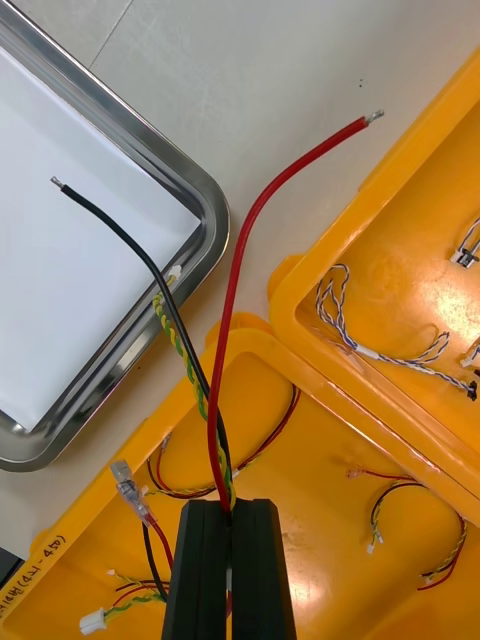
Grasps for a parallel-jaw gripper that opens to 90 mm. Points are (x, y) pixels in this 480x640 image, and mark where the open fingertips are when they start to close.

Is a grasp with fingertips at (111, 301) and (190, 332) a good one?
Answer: No

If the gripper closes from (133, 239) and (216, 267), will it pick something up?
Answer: No

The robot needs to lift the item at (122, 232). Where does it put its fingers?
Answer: [[141, 291], [173, 252]]

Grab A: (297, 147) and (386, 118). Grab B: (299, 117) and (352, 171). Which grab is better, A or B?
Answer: B

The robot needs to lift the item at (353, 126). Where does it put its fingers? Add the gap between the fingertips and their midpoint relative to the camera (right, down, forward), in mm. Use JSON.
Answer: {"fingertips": [[280, 135], [319, 190]], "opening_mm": 28, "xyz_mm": [29, -65, 165]}

